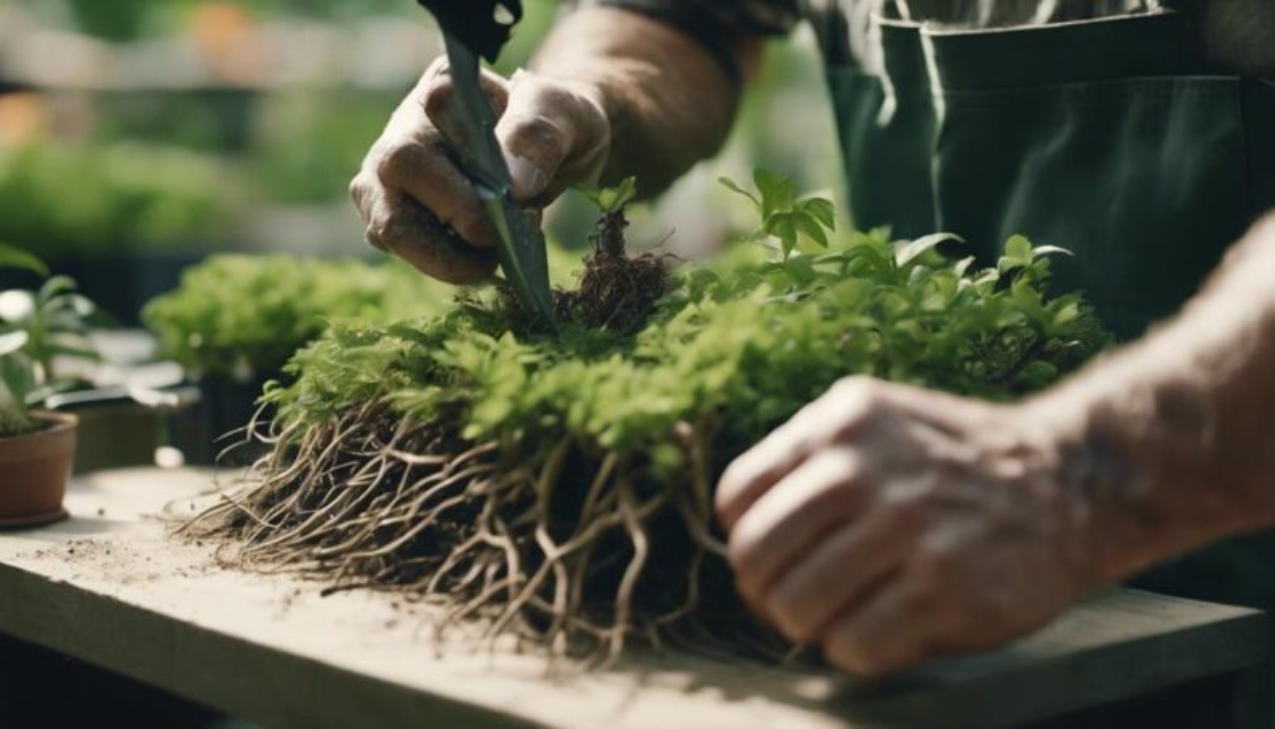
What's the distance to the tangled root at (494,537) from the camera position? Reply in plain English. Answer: Roughly 78.1 centimeters.
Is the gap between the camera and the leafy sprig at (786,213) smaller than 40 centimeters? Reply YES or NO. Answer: NO
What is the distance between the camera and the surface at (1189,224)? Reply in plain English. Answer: It's about 92.8 centimeters away.
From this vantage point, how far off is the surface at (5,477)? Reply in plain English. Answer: Somewhere near 95.9 centimeters.
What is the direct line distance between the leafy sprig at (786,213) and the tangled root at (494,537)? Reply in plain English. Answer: It comes to 19.9 centimeters.
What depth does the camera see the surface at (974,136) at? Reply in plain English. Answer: 101.5 centimeters from the camera.
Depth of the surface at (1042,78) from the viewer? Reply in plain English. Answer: 97.5 centimeters from the camera.
